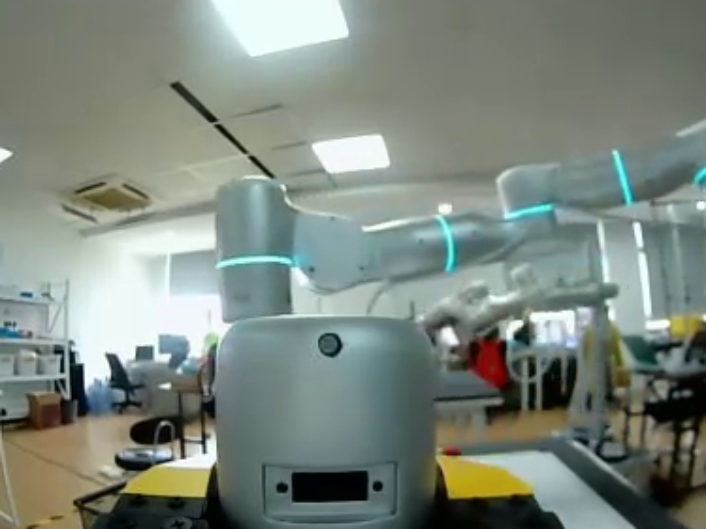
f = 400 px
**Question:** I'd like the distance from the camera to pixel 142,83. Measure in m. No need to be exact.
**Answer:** Approximately 2.15 m.

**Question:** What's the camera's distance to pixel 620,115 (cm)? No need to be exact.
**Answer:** That's 264 cm.

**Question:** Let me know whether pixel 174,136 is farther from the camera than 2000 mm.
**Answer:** yes

